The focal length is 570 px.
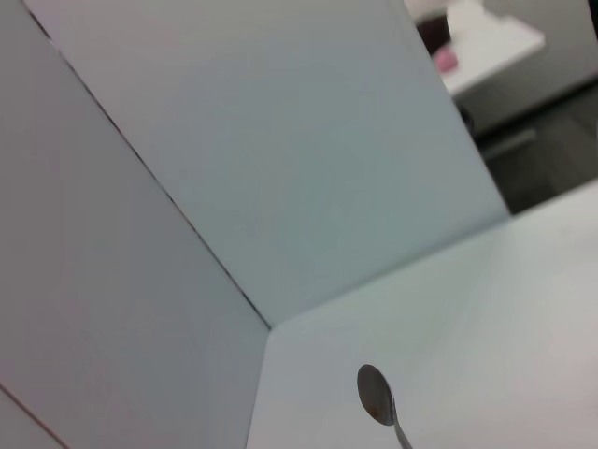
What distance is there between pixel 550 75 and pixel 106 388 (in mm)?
1991

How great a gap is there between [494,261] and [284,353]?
0.996 feet

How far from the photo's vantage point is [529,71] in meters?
2.044

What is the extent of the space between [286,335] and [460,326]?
27.5 centimetres

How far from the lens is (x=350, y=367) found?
685 mm

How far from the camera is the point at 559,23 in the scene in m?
1.954

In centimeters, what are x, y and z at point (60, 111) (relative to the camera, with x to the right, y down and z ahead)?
(-26.1, -12.9, 64.4)

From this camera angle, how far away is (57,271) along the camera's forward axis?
20.93 inches

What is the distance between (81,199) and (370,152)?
1.147ft

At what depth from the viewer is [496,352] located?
22.64 inches

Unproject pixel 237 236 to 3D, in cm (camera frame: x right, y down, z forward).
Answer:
(-7.8, 1.3, 80.3)

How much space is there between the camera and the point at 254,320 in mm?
840

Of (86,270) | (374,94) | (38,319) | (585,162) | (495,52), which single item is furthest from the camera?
(585,162)

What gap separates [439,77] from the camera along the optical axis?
678 mm

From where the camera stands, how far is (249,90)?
27.35 inches

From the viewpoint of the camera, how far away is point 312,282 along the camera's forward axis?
0.836m

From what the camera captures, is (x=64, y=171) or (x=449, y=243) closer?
(x=64, y=171)

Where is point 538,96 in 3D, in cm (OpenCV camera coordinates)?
(89.2, -47.3, 208.7)

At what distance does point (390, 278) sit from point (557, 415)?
1.078 ft

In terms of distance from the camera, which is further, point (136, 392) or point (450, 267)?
point (450, 267)

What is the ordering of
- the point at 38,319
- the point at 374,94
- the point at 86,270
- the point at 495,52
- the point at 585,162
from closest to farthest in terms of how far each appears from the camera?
the point at 38,319 → the point at 86,270 → the point at 374,94 → the point at 495,52 → the point at 585,162

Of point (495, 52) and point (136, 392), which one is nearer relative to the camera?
point (136, 392)

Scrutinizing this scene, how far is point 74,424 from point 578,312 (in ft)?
1.543
